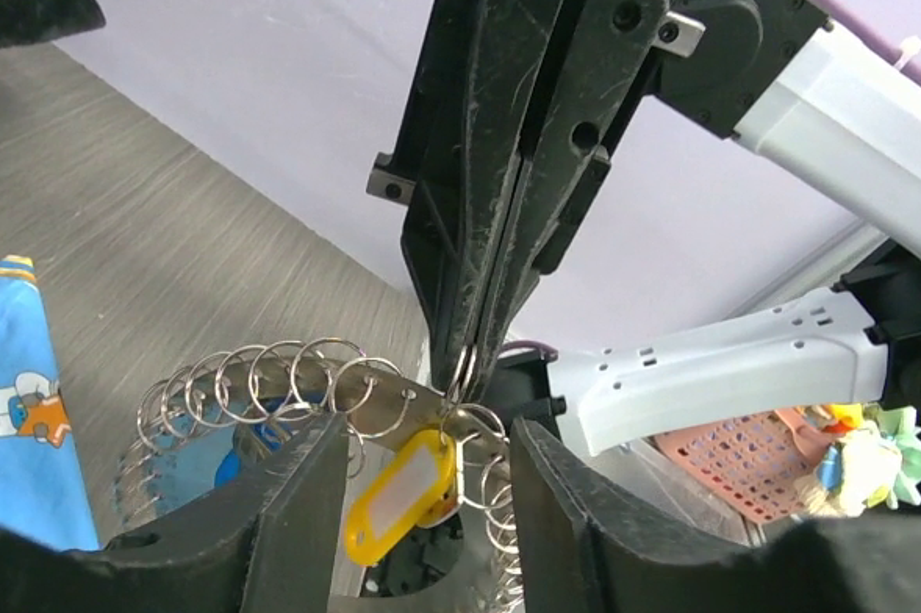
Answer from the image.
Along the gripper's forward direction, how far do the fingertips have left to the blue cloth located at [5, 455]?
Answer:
7.9 cm along the approach axis.
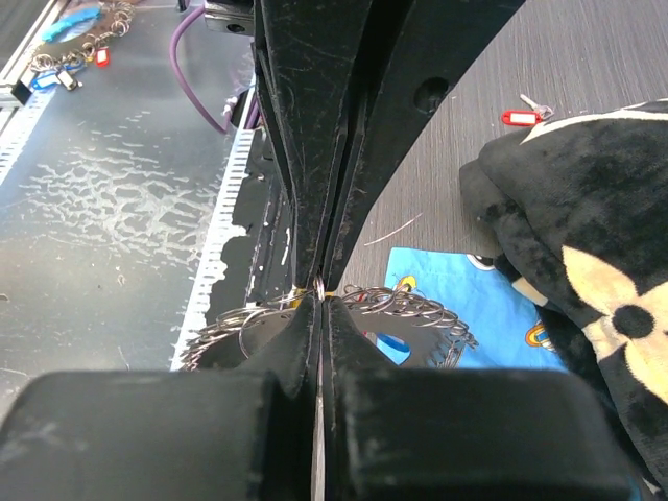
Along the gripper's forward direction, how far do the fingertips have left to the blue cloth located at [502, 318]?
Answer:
13.8 cm along the approach axis.
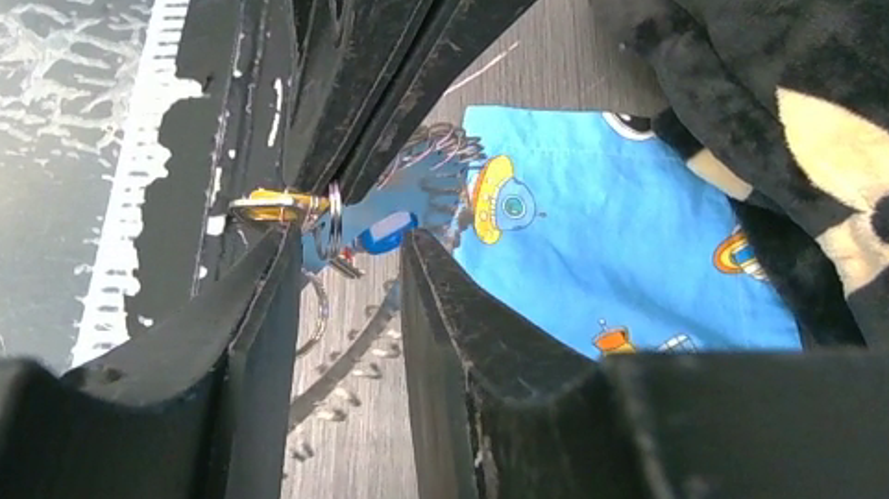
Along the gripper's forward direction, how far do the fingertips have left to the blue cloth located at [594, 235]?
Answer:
14.9 cm along the approach axis.
